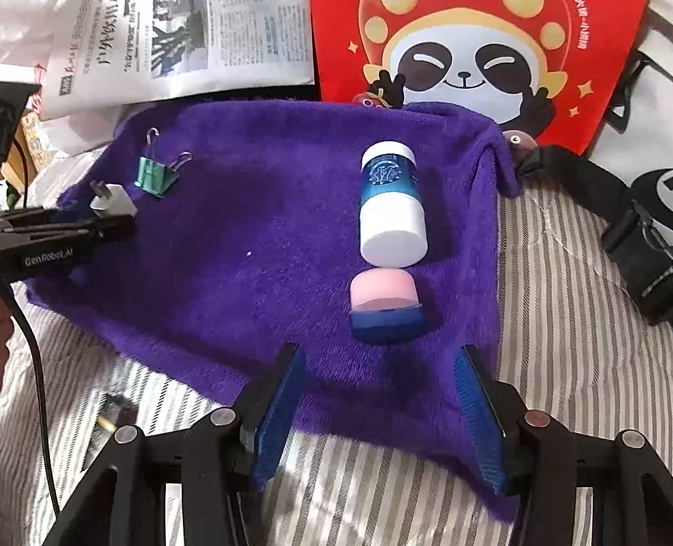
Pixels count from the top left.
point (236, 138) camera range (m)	0.269
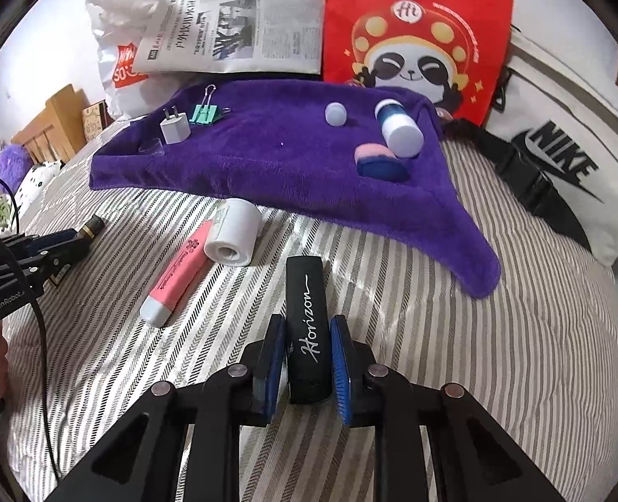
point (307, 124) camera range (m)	0.253
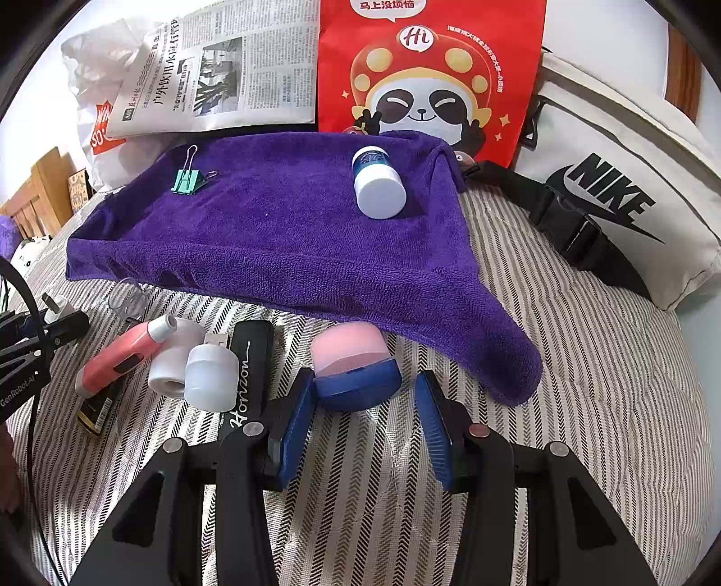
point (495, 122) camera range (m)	0.222
